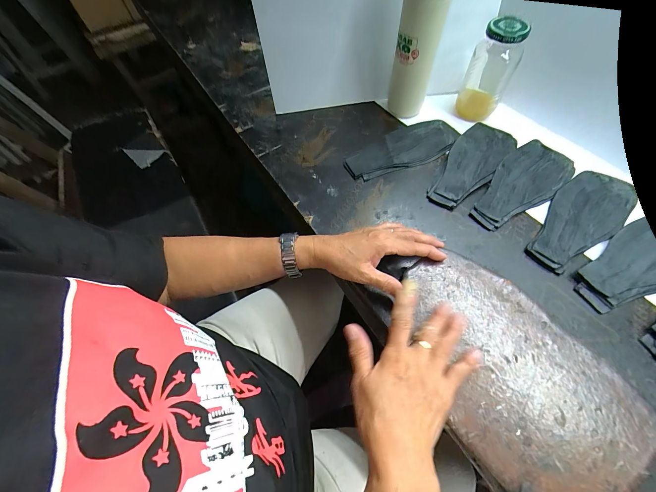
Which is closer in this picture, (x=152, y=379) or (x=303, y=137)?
(x=152, y=379)

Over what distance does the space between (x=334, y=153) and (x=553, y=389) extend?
16.64 inches

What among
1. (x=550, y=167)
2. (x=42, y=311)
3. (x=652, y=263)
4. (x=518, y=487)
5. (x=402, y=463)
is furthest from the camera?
(x=550, y=167)

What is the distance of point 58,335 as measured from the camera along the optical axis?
165 millimetres

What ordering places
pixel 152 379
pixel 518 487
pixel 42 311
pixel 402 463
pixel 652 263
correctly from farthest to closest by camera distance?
pixel 652 263, pixel 518 487, pixel 402 463, pixel 152 379, pixel 42 311

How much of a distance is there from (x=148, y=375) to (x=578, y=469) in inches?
14.67

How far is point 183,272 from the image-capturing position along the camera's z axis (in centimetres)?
34.0

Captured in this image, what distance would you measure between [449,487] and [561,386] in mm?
239

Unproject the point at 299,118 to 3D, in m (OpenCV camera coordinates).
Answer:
(-0.057, -0.251, 0.548)

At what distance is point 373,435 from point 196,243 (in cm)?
28.6

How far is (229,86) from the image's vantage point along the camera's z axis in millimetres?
697

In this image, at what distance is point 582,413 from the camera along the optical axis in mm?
271

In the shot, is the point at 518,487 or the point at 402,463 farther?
the point at 518,487

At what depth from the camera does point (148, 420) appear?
173 millimetres

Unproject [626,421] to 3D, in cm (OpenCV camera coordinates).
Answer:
(28.5, 16.7, 26.4)

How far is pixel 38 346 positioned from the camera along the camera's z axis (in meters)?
0.154

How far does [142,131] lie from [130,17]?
1479 millimetres

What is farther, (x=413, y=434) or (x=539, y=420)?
(x=539, y=420)

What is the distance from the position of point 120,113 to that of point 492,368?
135.5 centimetres

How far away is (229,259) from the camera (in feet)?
1.138

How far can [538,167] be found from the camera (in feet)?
1.402

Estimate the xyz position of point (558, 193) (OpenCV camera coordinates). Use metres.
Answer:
(0.337, -0.077, 0.406)

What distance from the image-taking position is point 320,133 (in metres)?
0.503
